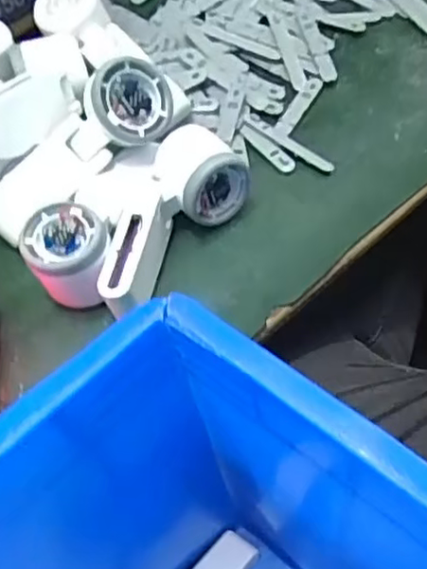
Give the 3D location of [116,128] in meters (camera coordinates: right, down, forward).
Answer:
(-0.066, -0.108, 0.502)

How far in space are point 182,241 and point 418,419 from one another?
23.3 cm

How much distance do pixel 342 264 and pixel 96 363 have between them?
23.2 cm

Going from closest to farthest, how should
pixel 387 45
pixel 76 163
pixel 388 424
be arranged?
pixel 388 424
pixel 76 163
pixel 387 45

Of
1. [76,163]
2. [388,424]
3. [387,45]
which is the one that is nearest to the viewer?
[388,424]

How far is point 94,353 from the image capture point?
339 millimetres

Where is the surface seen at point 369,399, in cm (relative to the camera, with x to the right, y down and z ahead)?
(12.2, 8.9, 46.2)

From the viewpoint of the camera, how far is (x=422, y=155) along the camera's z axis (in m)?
0.56

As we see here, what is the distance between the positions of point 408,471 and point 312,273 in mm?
234

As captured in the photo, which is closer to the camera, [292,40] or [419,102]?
[419,102]

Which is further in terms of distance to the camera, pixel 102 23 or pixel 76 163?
pixel 102 23

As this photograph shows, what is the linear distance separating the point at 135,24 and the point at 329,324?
34.8 centimetres

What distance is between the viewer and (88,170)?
52.0 cm

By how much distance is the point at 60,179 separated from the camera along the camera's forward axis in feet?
1.70

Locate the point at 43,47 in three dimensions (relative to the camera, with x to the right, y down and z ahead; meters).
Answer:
(-0.134, -0.186, 0.592)

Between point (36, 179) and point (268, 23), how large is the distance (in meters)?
0.30

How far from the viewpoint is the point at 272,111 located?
0.60m

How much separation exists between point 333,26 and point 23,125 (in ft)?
1.06

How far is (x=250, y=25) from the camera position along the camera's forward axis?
2.172 ft

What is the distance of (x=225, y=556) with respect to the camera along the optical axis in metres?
0.58

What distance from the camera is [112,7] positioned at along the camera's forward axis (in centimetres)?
68.6

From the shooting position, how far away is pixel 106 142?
520mm

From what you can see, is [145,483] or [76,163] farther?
[145,483]
